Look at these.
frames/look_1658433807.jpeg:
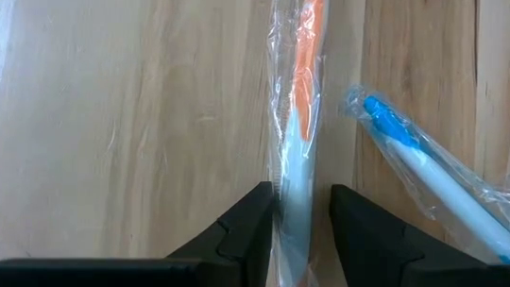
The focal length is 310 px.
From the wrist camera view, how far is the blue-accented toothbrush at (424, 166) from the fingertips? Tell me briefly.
It measures 4.2 centimeters.
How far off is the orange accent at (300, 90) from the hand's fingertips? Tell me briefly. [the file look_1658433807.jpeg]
The orange accent at (300, 90) is 4.0 centimeters away.
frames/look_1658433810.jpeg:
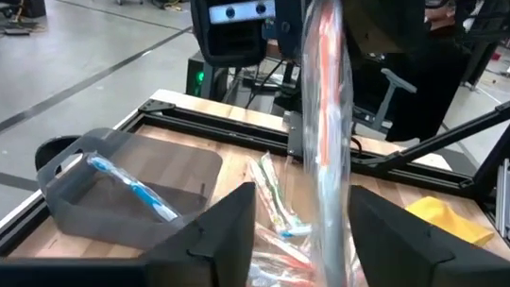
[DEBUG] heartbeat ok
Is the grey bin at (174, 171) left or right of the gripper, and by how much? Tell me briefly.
17.8 centimeters to the left, roughly.
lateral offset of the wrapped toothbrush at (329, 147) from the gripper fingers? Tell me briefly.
0.9 centimeters to the right, roughly.
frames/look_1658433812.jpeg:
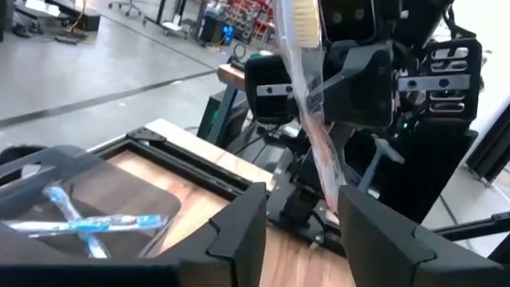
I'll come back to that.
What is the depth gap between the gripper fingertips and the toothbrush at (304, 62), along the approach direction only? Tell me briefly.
The toothbrush at (304, 62) is 5.8 centimeters ahead.
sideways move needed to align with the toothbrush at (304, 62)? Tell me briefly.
Roughly 0.4 centimeters to the right for the toothbrush at (304, 62).
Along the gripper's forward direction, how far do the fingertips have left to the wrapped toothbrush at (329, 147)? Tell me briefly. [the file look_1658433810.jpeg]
0.6 centimeters.
